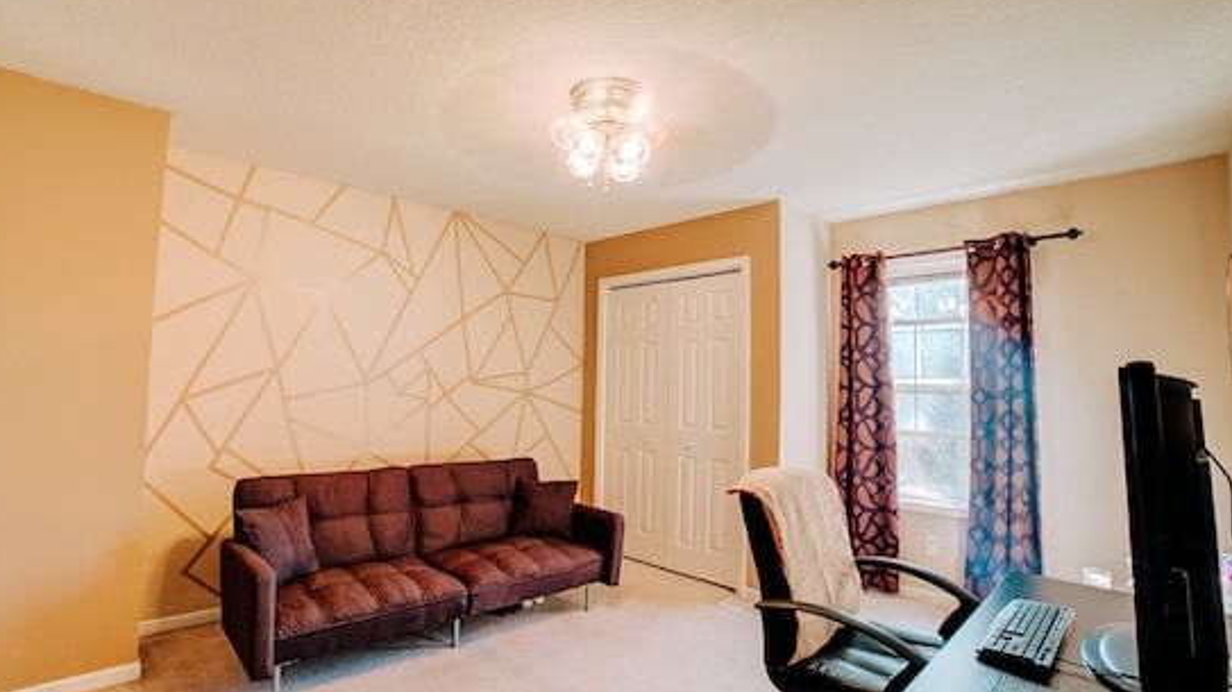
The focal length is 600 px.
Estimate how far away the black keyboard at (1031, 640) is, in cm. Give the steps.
Opposite edges: (991, 624), (1062, 649)
True span ≈ 18.0 cm
Apparent span = √((1062 − 991)² + (649 − 624)²) = 75 px
Depth = focal length × true span / apparent span = 600 × 18.0 / 75 = 144.0 cm
